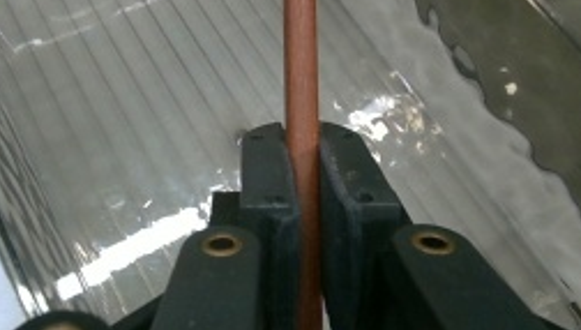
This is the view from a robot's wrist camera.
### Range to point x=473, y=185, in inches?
About 8 inches from the camera.

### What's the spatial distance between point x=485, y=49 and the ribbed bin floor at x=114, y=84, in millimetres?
Around 138 millimetres, point to point.

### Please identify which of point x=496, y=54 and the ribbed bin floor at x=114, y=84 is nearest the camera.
Looks like point x=496, y=54.

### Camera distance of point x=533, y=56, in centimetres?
15 centimetres or so.

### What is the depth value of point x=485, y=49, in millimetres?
Roughly 169 millimetres from the viewpoint.

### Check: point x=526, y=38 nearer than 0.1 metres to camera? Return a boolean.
false

